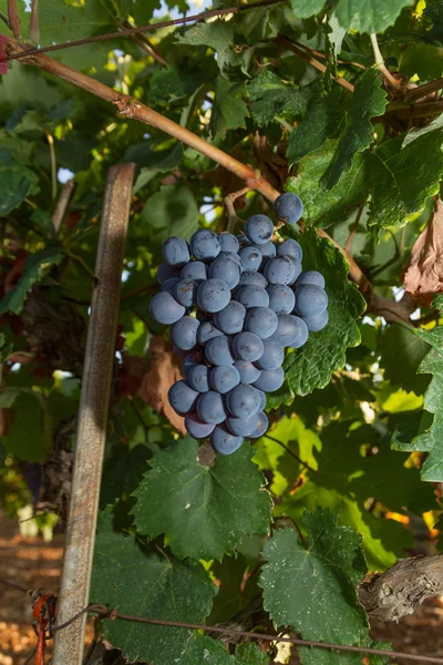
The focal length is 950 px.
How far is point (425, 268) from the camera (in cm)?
55.0
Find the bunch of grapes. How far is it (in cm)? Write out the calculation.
Location: (235, 321)
Edges: (213, 446), (281, 195)
Span in pixels = √((281 - 213)² + (446 - 195)²) = 260 px
True span ≈ 13.2 cm
Depth = focal length · true span / span in pixels = 950 · 13.2 / 260 = 48.2 cm
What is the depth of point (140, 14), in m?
0.71
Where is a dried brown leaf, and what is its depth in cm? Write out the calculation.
Location: (161, 381)
Edges: (155, 337), (182, 433)
Span in pixels = √((182 - 155)² + (433 - 337)²) = 100 px
True span ≈ 6.9 cm
Depth = focal length · true span / span in pixels = 950 · 6.9 / 100 = 65.5 cm
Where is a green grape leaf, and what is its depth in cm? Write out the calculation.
Location: (339, 324)
Edges: (317, 386), (330, 242)
Span in pixels = √((330 - 317)² + (386 - 242)²) = 145 px
True span ≈ 7.8 cm
Depth = focal length · true span / span in pixels = 950 · 7.8 / 145 = 51.1 cm
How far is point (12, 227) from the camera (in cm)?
81.1
